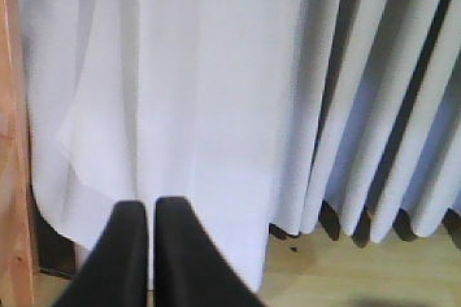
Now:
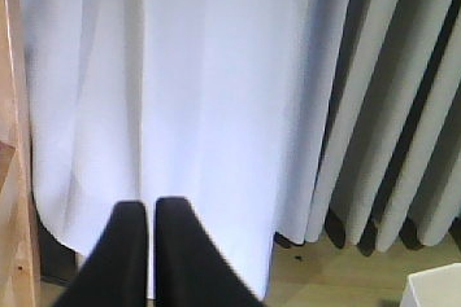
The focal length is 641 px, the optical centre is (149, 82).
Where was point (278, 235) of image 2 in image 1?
[273, 226]
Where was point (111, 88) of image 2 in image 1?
[107, 80]
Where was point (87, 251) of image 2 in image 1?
[87, 248]
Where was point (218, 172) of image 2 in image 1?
[214, 163]
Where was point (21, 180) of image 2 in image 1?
[19, 171]
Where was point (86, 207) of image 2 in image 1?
[83, 198]
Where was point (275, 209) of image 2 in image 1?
[270, 201]
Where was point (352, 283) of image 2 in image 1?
[346, 273]
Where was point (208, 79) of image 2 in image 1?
[203, 71]
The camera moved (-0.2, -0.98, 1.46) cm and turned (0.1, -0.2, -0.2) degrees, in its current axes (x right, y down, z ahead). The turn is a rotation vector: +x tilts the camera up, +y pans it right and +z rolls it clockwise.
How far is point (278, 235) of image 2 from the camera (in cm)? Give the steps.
Same point in image 1: (273, 226)
Lens distortion: small
Without the rotation = (273, 226) rotated by (-0.1, 0.2, 0.2) degrees = (275, 228)
Disparity in y = 228 − 235 = -7 px, too small to triangulate
Depth by eye ≈ 136.8 cm
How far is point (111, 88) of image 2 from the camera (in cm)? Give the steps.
Same point in image 1: (107, 80)
Lens distortion: small
Without the rotation = (107, 80) rotated by (-0.1, 0.2, 0.2) degrees = (109, 81)
Disparity in y = 81 − 88 = -7 px, too small to triangulate
Depth by eye ≈ 97.1 cm
